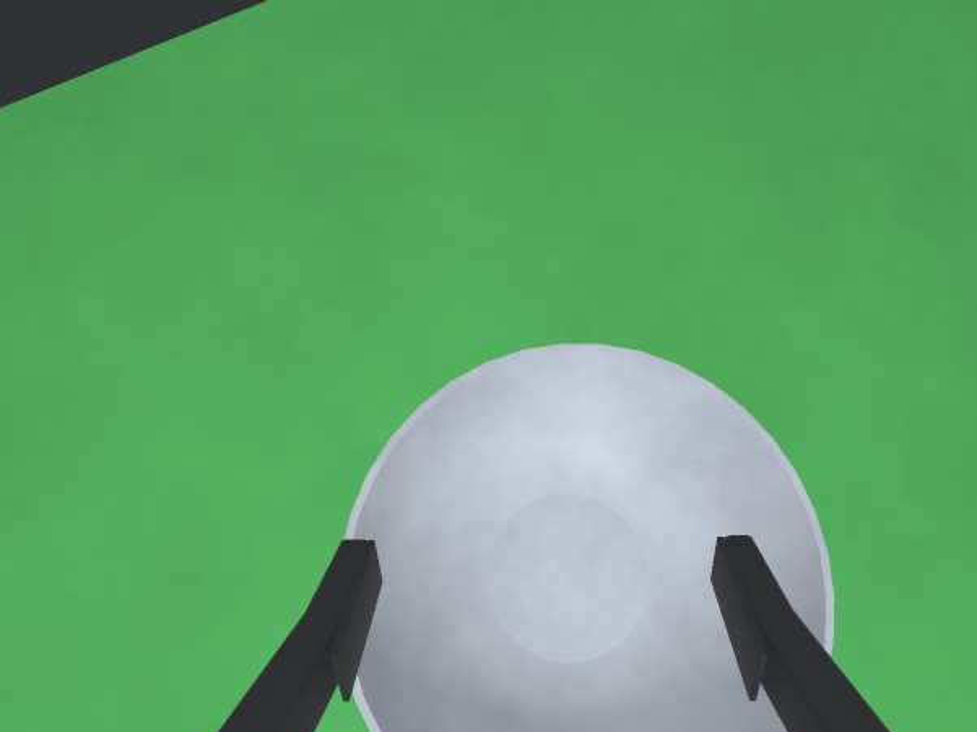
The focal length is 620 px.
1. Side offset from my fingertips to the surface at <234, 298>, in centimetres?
left by 14.7 centimetres
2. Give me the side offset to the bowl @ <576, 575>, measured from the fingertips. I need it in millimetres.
right by 17 millimetres
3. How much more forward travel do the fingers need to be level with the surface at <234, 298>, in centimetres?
around 18.1 centimetres
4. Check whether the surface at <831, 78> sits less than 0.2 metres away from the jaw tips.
nope
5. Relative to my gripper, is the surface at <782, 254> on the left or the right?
right
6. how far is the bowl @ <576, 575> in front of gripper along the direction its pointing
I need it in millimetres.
around 98 millimetres
